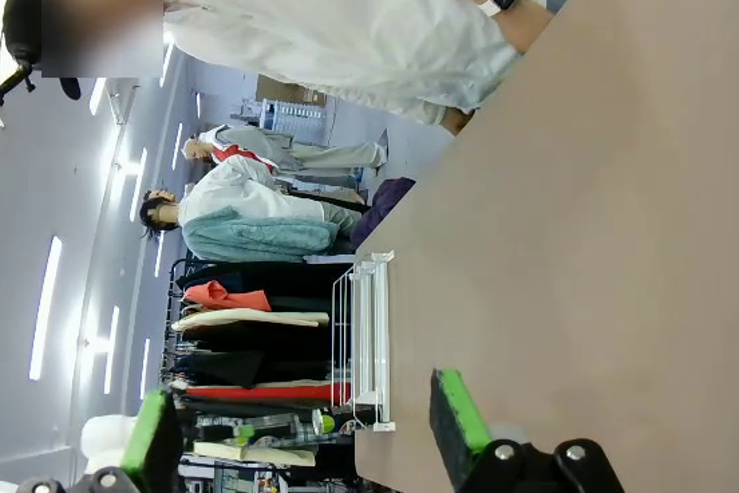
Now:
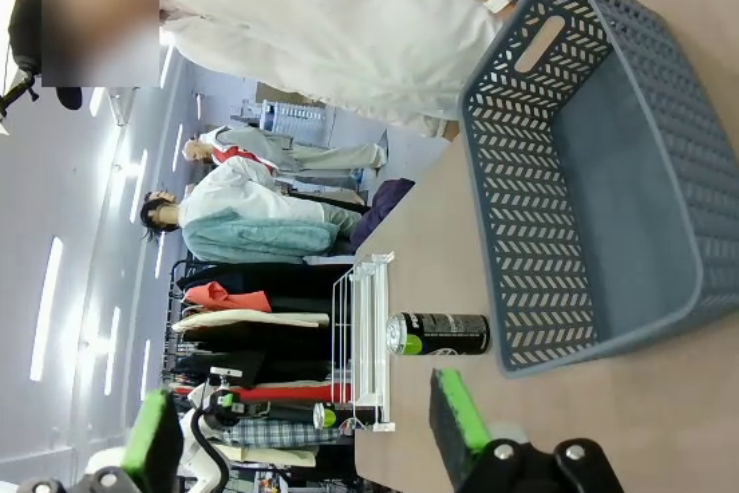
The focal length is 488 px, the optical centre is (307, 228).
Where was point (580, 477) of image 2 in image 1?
on the gripper
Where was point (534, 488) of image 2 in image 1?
on the gripper
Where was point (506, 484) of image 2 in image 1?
on the gripper
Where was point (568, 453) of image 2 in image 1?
on the gripper
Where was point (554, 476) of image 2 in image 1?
on the gripper
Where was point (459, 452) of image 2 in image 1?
on the gripper
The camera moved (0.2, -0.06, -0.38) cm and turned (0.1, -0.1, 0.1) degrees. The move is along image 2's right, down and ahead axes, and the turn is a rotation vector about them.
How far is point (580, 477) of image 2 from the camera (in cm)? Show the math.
Match in image 1: it moves with the camera, so can't triangulate
Depth ≈ 7.9 cm
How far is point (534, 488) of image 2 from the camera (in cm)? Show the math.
Match in image 1: it moves with the camera, so can't triangulate
Depth ≈ 8.5 cm
